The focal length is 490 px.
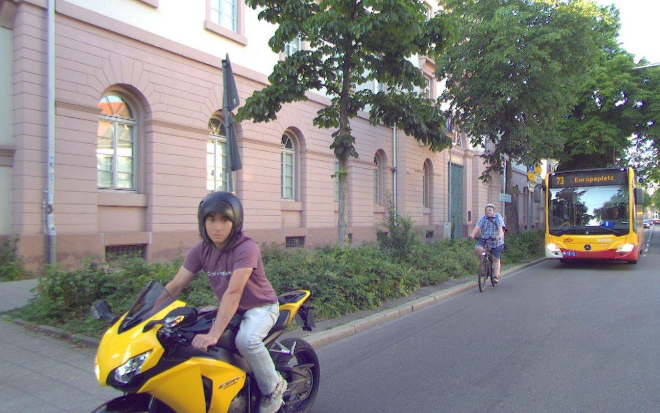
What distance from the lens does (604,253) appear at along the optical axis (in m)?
13.7

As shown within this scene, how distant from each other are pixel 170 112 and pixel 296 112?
5.13 meters

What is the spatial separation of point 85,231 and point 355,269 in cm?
635

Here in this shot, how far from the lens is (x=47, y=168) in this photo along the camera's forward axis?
400 inches

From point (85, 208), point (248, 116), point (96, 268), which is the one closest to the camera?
point (96, 268)

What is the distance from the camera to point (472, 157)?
31.6 metres

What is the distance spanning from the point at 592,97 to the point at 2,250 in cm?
3070

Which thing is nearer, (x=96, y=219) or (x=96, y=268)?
(x=96, y=268)

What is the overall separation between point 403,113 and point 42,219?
24.5 feet

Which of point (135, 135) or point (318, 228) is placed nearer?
point (135, 135)

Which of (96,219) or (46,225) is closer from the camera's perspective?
(46,225)

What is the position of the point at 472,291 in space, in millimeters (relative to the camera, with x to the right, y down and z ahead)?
(3002, 1712, 10053)

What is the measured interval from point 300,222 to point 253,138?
364 cm

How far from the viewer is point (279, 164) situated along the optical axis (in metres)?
16.0

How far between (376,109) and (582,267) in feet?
28.6

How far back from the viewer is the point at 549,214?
1470cm

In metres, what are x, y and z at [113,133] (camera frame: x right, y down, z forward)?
(-5.08, -1.66, 11.87)

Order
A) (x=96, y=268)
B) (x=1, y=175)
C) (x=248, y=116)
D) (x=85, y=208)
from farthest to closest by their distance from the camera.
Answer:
(x=85, y=208) > (x=1, y=175) > (x=248, y=116) > (x=96, y=268)

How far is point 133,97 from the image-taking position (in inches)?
477

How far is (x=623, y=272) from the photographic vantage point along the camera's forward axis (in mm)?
12462

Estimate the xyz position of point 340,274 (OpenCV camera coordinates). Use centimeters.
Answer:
(17, 105, 776)

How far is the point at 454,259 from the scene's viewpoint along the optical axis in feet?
41.0

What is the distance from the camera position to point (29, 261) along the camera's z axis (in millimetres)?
9821
